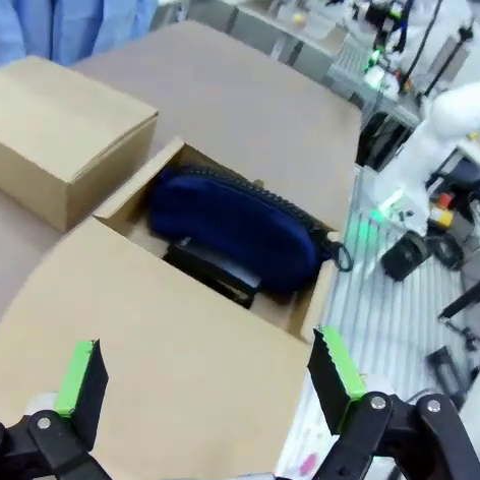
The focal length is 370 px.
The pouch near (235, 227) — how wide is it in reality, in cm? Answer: 8.8 centimeters
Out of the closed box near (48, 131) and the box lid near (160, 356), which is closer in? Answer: The box lid
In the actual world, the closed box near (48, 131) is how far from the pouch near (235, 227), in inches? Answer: 9.5 inches
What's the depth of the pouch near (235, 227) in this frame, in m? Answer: 0.405 meters
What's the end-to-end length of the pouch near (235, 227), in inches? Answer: 8.4 inches
